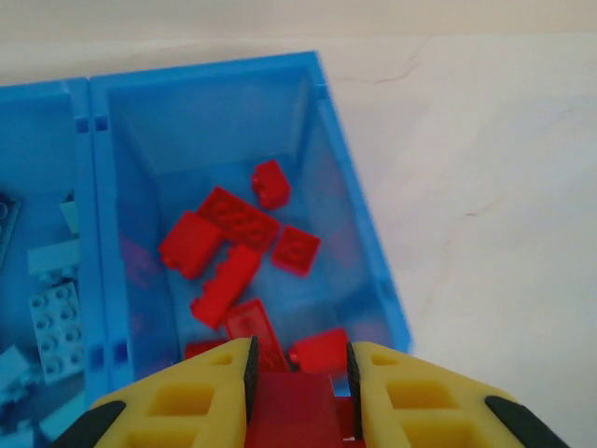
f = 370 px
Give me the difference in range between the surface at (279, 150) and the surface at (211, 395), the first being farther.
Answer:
about 10.1 inches
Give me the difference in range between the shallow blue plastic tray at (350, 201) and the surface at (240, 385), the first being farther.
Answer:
about 6.0 inches
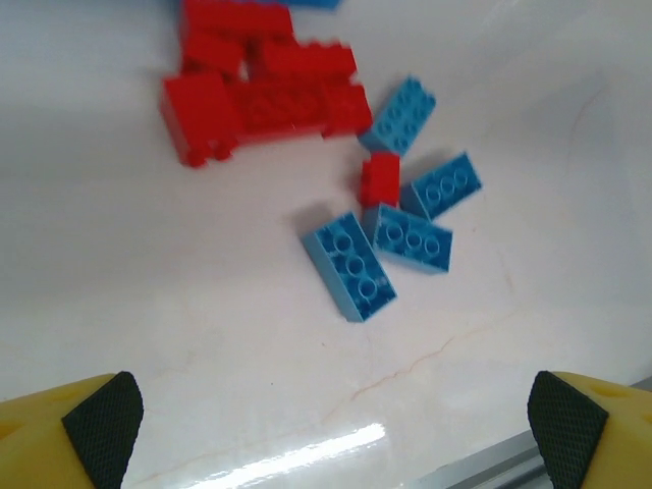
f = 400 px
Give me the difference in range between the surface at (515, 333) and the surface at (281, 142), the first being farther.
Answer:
about 2.7 inches
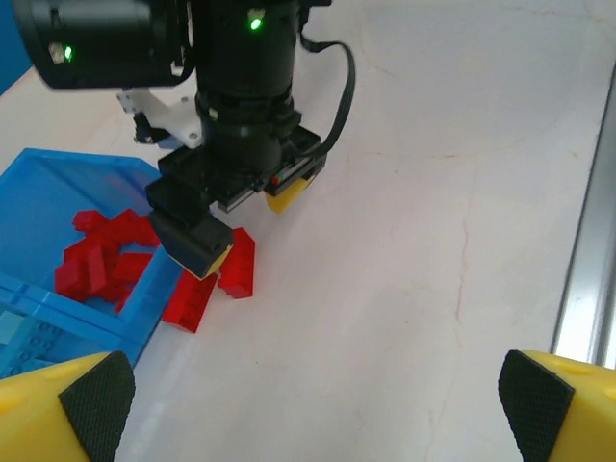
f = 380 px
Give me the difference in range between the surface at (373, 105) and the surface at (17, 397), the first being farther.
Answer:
about 15.2 inches
